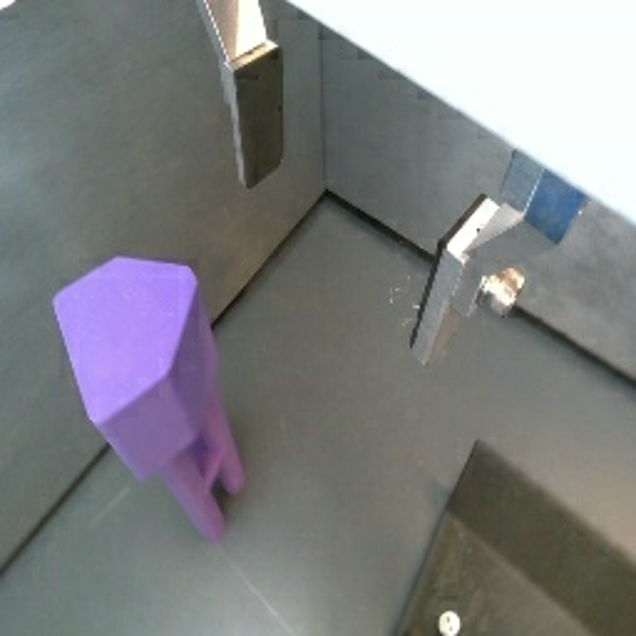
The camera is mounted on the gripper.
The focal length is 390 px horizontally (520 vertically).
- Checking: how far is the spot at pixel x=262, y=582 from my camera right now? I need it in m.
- Approx. 0.240 meters.
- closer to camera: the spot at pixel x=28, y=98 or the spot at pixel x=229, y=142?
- The spot at pixel x=28, y=98.
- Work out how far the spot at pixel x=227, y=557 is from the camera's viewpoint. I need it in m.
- Approx. 0.248 meters.
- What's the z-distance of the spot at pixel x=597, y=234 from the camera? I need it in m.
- Approx. 0.294 meters.
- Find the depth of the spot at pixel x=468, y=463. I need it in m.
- Approx. 0.242 meters.
